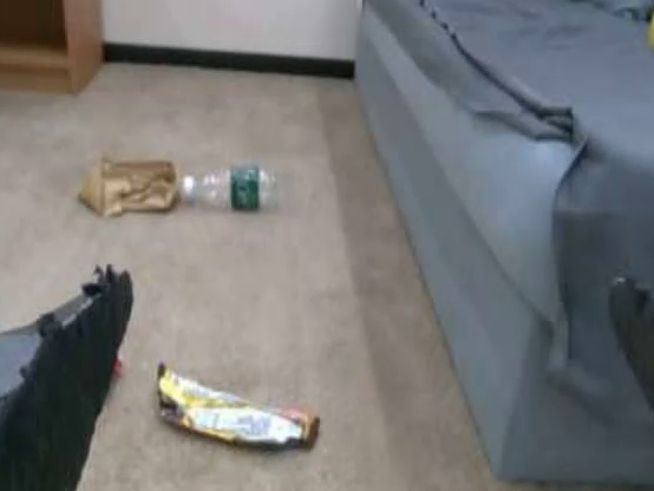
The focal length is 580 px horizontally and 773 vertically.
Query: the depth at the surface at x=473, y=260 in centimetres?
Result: Approximately 71.2 cm.
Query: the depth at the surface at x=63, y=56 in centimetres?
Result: Approximately 159.2 cm.
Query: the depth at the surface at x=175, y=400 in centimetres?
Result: Approximately 67.6 cm.
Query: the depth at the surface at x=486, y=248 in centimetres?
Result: Approximately 66.8 cm.
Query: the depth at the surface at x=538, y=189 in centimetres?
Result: Approximately 52.1 cm.
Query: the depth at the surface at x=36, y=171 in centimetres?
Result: Approximately 118.5 cm.
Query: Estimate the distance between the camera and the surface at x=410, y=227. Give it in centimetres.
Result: Approximately 107.0 cm.
